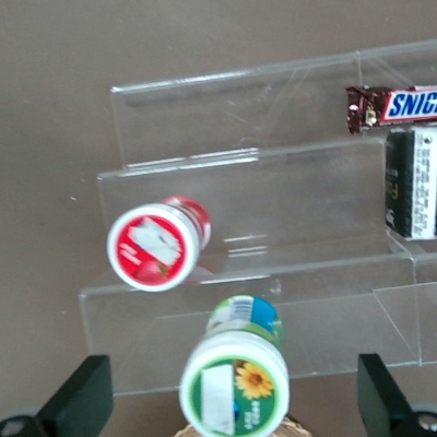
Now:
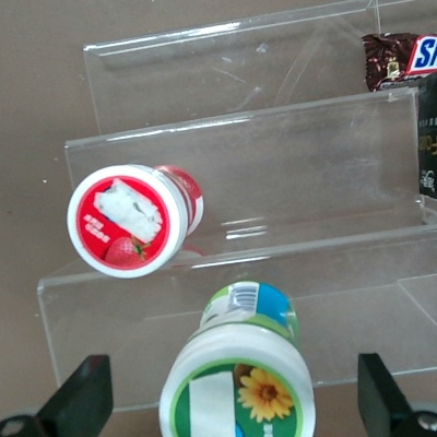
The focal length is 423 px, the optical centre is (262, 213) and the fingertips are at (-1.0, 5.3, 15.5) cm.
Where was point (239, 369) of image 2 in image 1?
[236, 363]
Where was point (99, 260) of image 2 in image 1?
[132, 278]
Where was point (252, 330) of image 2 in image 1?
[247, 336]
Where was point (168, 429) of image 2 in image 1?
[186, 404]
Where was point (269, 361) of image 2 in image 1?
[257, 358]
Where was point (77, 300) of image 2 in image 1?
[111, 306]
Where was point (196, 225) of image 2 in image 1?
[204, 245]
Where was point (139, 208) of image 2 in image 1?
[163, 239]
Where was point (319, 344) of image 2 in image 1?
[299, 345]
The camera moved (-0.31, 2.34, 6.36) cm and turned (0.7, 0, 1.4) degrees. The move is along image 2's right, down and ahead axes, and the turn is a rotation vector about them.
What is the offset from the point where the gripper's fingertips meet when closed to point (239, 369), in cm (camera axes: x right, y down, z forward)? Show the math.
Same point in image 1: (236, 363)
Lens distortion: small
Without the rotation = (236, 363) rotated by (-0.7, 0, -1.4) degrees = (240, 369)
Parallax in x = 240 - 239 = 1 px, too small to triangulate
Depth ≈ 14.1 cm
Right of the camera = (x - centre x) · depth / focal length = (239 - 262) · 14.1 / 423 = -0.8 cm
Down from the camera = (y - centre y) · depth / focal length = (369 - 213) · 14.1 / 423 = 5.2 cm
Offset = (right, down, depth) - fingertips = (-0.8, 5.2, 14.1) - (-1.0, 5.3, 15.5) = (0.2, -0.1, -1.4) cm
Is that point where the fingertips would close? yes
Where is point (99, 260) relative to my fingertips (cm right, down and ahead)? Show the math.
Same point in image 1: (132, 278)
Lens distortion: small
Without the rotation = (132, 278) rotated by (-0.7, 0, -1.4) degrees = (133, 286)
Parallax in x = 133 - 99 = 34 px
Pixels from centre = 133 - 262 = -129 px
Depth = (focal length · move right - pixels from centre · move ahead) / parallax = (423 · (-0.31) - (-129) · 6.36) / 34 = (-131.13 - (-820.44)) / 34 = 689.31 / 34 = 20.3 cm
Right of the camera = (x - centre x) · depth / focal length = (99 - 262) · 20.3 / 423 = -7.8 cm
Down from the camera = (y - centre y) · depth / focal length = (260 - 213) · 20.3 / 423 = 2.3 cm
Offset = (right, down, depth) - fingertips = (-7.8, 2.3, 20.3) - (-1.0, 5.3, 15.5) = (-6.8, -3.0, 4.8) cm
Is that point where the fingertips would close? no
